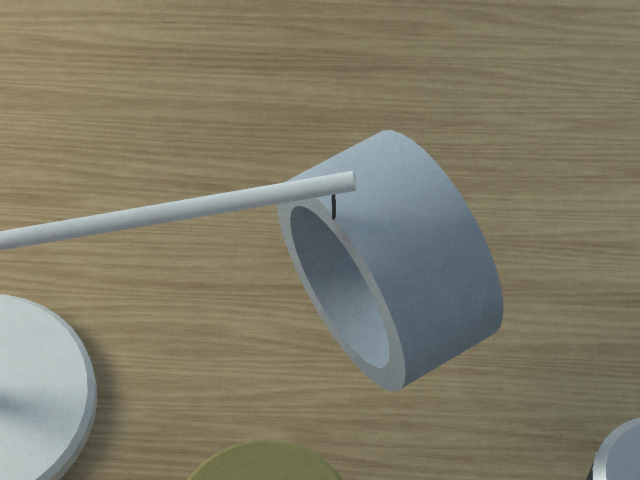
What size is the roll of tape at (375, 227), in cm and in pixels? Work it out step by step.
True size: about 9.5 cm
Edges: (336, 155), (448, 360)
Size in the image = sqrt((448 - 336)^2 + (360 - 155)^2) = 234 px
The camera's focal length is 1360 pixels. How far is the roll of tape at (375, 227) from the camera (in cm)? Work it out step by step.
Depth = focal length * true size / size in the image = 1360 * 9.5 / 234 = 55.2 cm
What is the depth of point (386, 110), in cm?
75.5
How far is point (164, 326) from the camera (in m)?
0.683
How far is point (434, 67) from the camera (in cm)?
77.1
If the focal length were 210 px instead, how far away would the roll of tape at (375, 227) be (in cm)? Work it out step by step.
Depth = focal length * true size / size in the image = 210 * 9.5 / 234 = 8.5 cm
